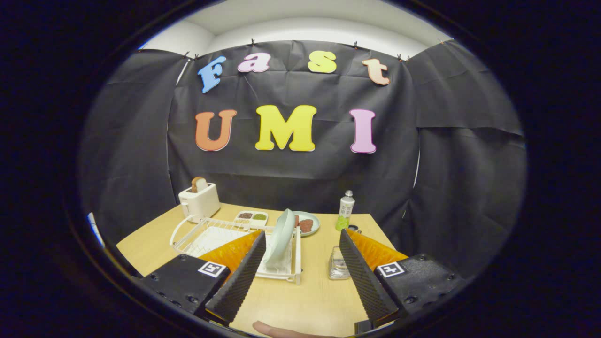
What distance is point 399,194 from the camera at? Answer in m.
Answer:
0.887
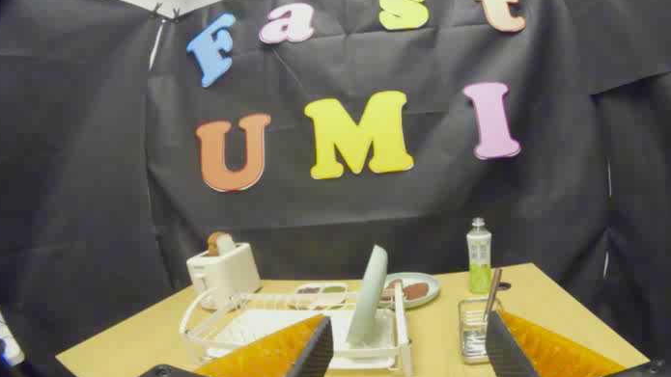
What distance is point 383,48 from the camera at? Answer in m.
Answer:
0.991
